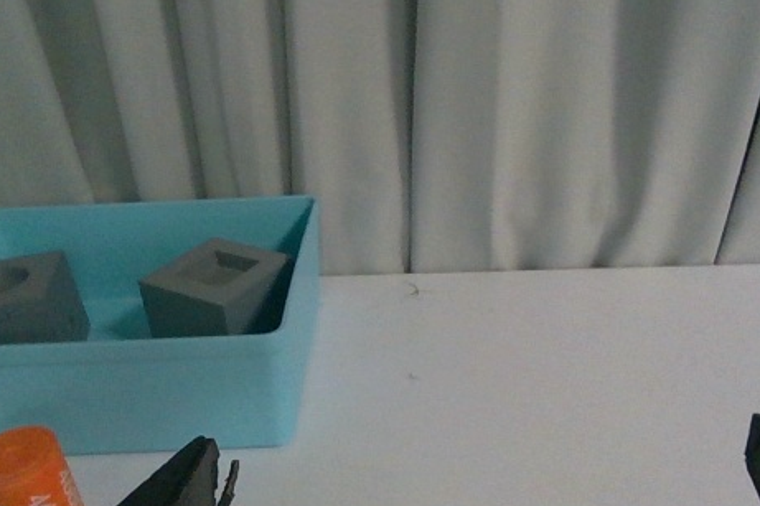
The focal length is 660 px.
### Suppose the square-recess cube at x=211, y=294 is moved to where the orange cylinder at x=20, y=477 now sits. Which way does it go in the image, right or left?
left

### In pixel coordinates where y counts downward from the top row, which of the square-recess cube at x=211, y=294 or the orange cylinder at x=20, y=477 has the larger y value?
the orange cylinder

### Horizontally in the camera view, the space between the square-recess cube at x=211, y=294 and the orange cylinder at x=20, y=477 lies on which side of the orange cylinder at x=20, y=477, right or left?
right

